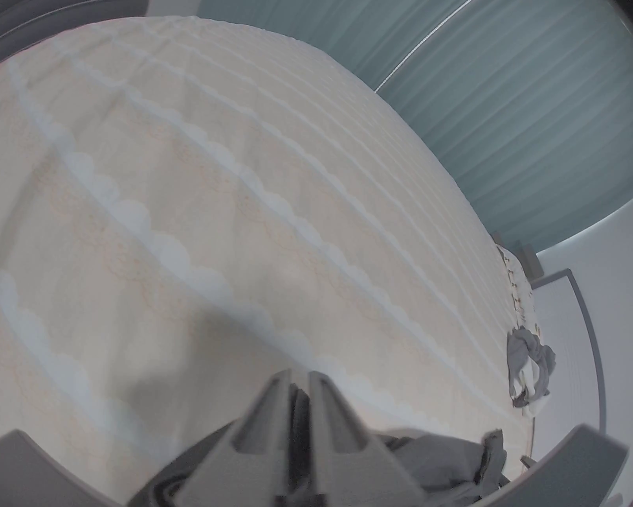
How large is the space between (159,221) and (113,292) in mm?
44

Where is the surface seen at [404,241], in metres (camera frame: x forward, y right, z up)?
(0.240, 0.108, 0.016)

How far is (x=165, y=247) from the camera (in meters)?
0.089

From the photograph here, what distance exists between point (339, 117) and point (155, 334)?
38.0cm

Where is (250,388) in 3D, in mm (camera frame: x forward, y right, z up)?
(84, -32, -66)

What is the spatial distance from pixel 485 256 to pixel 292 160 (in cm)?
76.0

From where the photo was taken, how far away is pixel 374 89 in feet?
3.459

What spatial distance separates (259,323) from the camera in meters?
0.103

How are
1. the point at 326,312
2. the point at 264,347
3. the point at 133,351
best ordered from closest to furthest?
the point at 133,351 < the point at 264,347 < the point at 326,312

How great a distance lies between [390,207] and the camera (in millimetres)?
258

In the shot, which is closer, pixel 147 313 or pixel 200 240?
pixel 147 313

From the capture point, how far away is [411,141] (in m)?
0.635

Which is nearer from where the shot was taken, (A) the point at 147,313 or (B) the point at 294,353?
(A) the point at 147,313

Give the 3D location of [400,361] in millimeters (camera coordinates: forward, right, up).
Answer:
(153, 74, -90)

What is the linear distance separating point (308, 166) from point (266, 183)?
0.059 meters

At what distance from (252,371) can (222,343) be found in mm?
21

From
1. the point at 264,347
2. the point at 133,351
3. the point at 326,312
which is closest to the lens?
the point at 133,351

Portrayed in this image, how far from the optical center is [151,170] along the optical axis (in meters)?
0.098

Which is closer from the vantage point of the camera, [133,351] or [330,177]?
[133,351]

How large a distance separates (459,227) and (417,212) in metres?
0.283

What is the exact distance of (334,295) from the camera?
5.55 inches

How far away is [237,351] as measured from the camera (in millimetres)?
90

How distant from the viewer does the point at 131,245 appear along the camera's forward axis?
0.258ft
